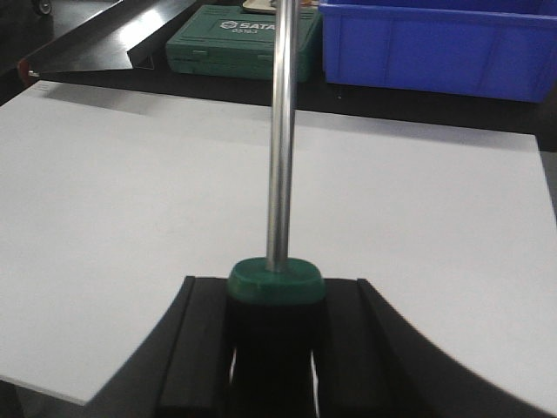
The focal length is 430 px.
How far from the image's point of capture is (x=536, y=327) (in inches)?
21.48

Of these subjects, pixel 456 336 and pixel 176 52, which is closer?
pixel 456 336

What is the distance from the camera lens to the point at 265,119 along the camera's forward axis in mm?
919

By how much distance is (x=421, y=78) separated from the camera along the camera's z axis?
88.6 centimetres

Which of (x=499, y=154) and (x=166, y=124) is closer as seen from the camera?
(x=499, y=154)

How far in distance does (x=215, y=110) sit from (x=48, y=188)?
37.8 cm

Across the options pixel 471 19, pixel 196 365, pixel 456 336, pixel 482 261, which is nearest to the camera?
pixel 196 365

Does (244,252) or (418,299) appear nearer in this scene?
(418,299)

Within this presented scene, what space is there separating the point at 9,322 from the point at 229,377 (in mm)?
626

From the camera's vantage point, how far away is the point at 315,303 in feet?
0.348

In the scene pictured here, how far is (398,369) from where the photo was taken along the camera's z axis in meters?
0.075

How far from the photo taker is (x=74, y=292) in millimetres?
619

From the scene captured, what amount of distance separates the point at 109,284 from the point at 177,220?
14.6 cm

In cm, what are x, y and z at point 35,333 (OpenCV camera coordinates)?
(-32.2, 18.2, 57.4)

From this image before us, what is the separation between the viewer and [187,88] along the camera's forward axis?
1.025 metres

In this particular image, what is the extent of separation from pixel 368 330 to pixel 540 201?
0.737m

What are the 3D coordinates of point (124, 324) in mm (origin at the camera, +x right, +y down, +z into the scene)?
(-204, 172, 575)

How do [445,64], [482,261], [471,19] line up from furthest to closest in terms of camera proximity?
[445,64], [471,19], [482,261]

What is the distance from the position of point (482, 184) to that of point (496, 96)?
0.228 metres

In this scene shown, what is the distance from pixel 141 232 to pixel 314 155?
34.8 cm

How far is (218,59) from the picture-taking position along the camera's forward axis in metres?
0.978

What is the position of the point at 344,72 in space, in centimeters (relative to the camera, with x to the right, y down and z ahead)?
(14.1, -26.4, 92.9)

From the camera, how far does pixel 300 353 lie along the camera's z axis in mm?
106
